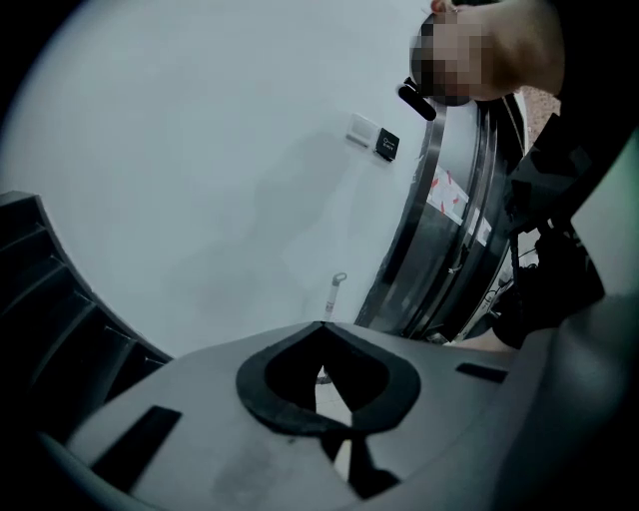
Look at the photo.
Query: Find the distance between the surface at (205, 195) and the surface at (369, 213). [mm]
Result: 516 mm
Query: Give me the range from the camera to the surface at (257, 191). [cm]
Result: 38.1 cm
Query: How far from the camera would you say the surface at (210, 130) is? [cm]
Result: 27.8 cm
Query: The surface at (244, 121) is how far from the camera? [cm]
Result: 29.8 cm
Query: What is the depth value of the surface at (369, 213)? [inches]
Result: 19.8 in
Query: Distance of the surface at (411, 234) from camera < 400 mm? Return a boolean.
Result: False
